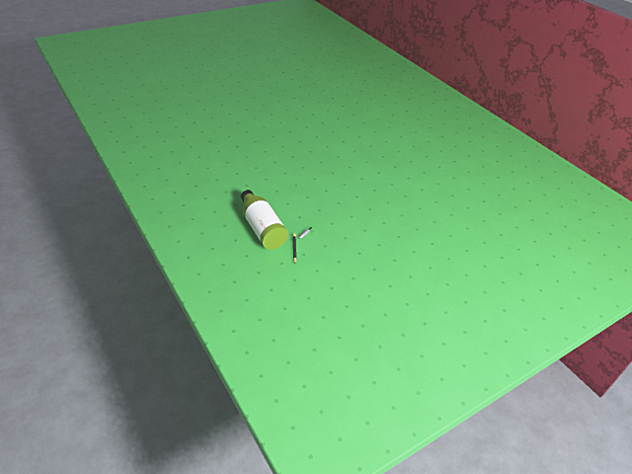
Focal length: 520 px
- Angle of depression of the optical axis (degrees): 43
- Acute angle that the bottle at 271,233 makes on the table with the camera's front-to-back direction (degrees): 31
